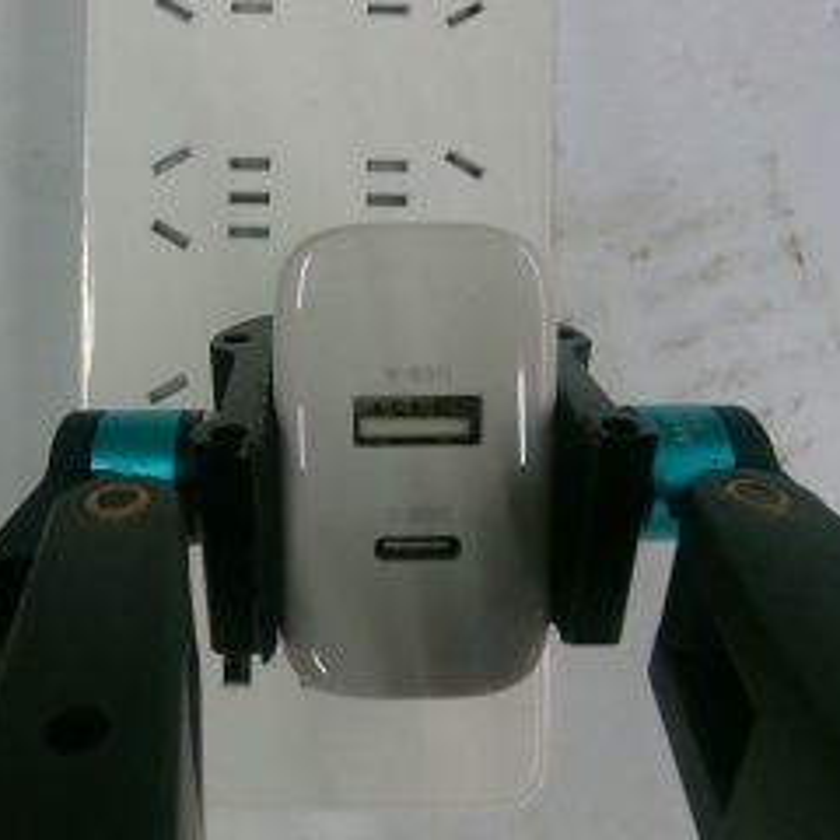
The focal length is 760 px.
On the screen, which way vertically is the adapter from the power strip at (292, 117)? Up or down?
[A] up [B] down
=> B
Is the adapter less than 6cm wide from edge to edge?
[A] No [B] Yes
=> B
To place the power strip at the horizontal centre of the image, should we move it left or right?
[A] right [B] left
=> A
